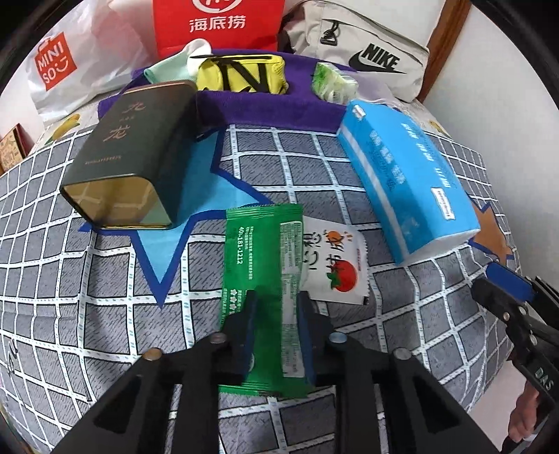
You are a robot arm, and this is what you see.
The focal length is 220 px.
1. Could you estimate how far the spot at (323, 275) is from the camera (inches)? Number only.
5.6
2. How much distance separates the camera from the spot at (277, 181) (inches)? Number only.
6.8
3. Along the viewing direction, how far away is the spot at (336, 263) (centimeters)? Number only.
14.5
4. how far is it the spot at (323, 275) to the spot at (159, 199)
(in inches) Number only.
4.5
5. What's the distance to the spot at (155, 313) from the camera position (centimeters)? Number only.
11.6
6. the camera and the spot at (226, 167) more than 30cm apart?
No.
